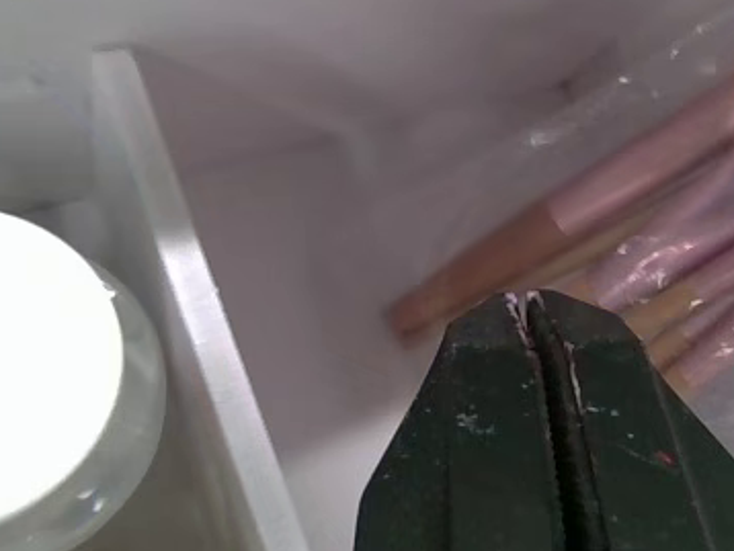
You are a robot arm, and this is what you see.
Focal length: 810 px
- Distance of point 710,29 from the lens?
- 15.3 cm
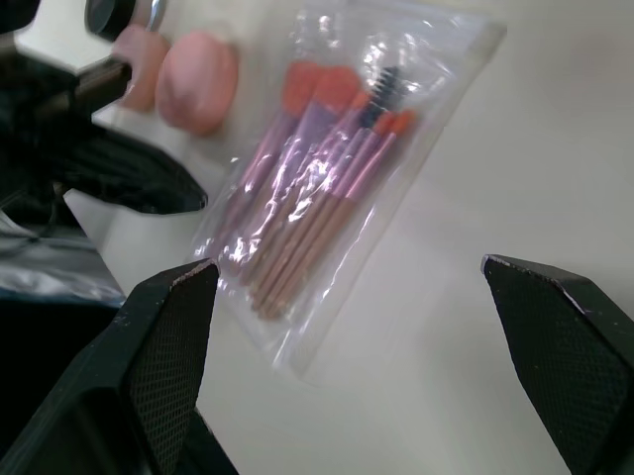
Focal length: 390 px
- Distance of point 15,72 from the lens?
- 15.4 cm
